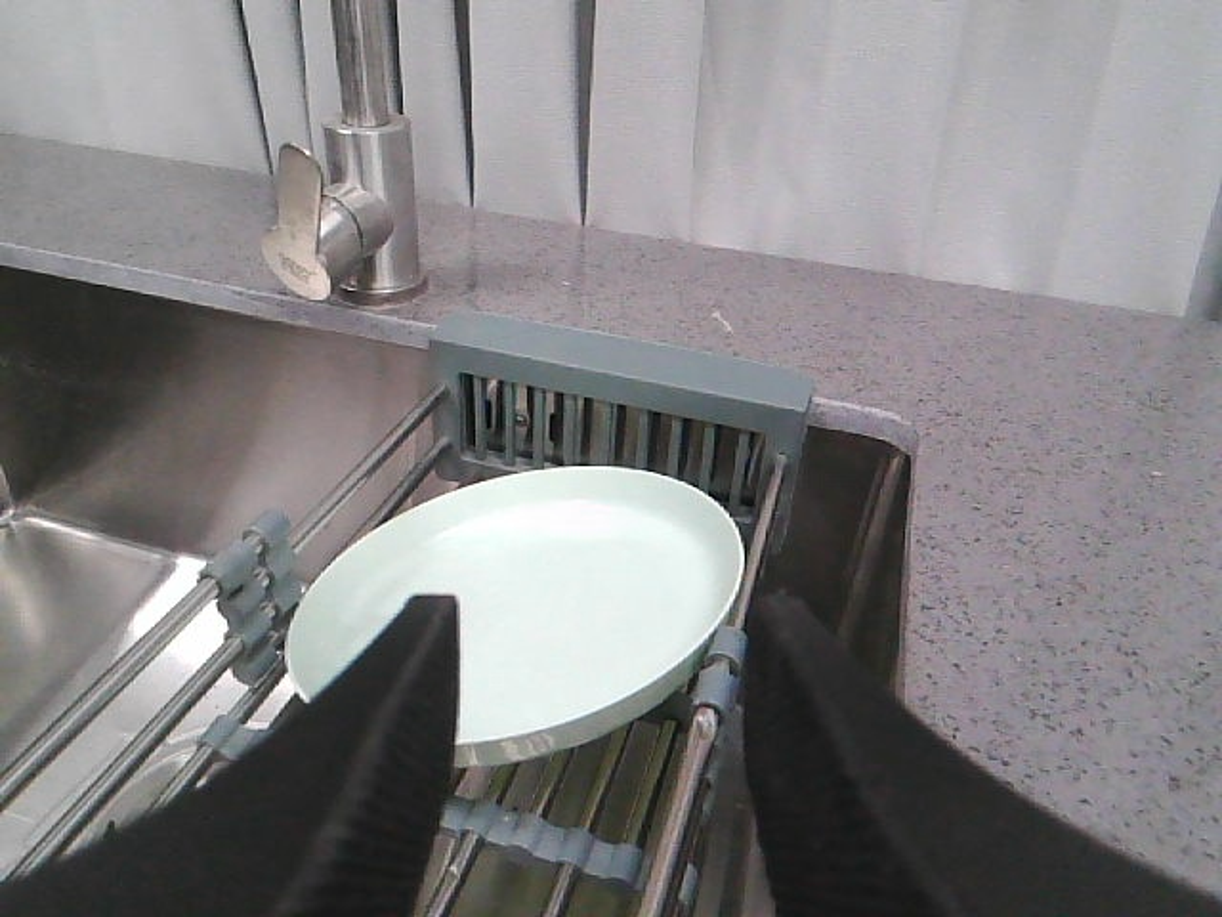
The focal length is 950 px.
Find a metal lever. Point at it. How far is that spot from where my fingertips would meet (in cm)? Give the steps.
Where the fingertips would meet: at (605, 659), depth ≈ 12.0 cm
Metal lever: at (329, 228), depth ≈ 45.7 cm
Ahead = object depth - fingertip depth = 45.7 - 12.0 = 33.7 cm
Right of the fingertips ≈ -13.1 cm
Down from the fingertips ≈ -12.2 cm
Distance = sqrt(ahead^2 + right^2 + down^2) = sqrt(33.7^2 + (-13.1)^2 + (-12.2)^2) = 38.2 cm
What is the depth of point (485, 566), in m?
0.424
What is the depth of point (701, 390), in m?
0.446
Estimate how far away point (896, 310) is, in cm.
53.7
